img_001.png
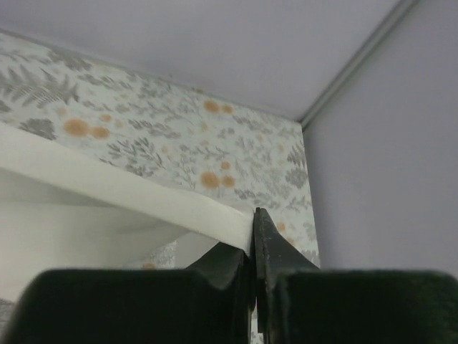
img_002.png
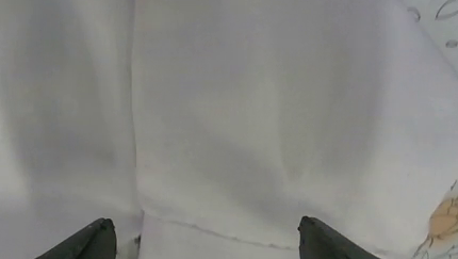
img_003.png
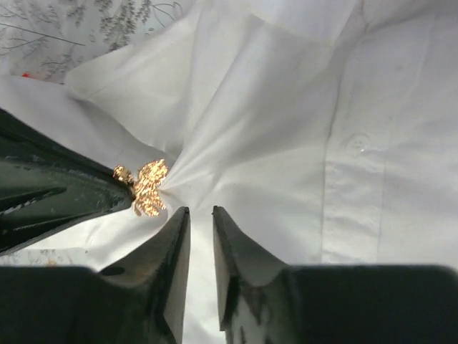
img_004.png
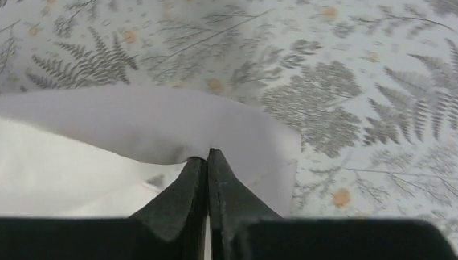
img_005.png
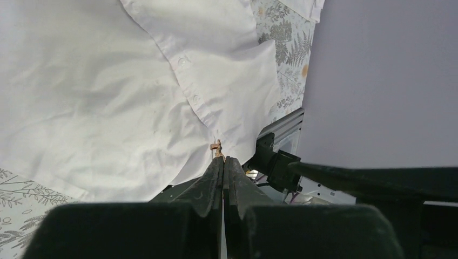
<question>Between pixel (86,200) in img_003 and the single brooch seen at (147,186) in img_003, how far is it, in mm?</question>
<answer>34</answer>
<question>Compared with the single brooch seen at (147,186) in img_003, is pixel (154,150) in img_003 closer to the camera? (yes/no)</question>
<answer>no</answer>
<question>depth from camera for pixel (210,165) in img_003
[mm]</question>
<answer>190</answer>
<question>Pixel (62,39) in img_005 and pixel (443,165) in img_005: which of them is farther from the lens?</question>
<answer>pixel (443,165) in img_005</answer>
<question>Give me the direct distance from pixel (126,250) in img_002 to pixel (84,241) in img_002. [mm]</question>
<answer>66</answer>
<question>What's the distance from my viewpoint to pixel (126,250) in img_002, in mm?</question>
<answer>181</answer>
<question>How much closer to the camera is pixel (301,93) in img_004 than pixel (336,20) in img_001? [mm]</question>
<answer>214</answer>
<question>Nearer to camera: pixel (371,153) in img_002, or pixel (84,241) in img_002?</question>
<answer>pixel (84,241) in img_002</answer>
